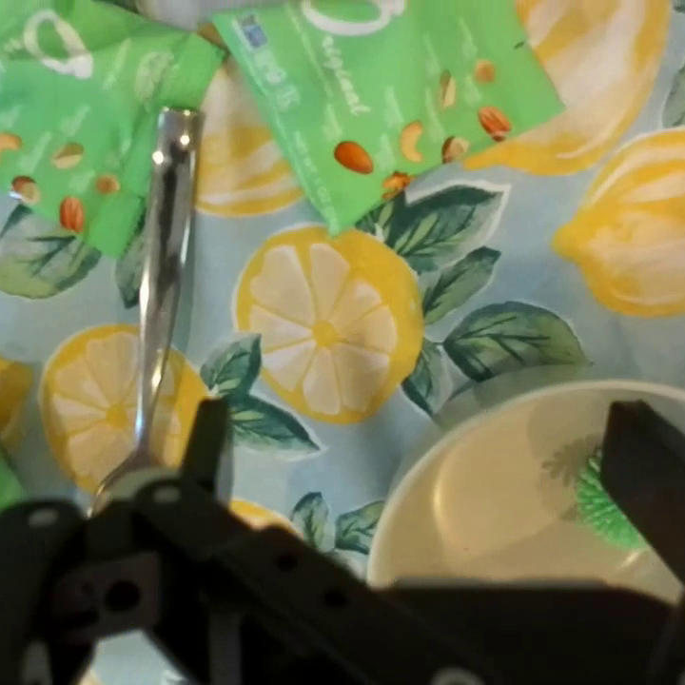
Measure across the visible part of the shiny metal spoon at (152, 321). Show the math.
Physical span ~ 15.4 cm
Endpoints: (126, 474), (189, 110)
Span in pixels = sqrt((189 - 126)**2 + (474 - 110)**2) = 369 px
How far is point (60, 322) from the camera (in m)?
0.284
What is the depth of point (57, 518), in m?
0.107
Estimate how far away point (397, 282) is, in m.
0.270
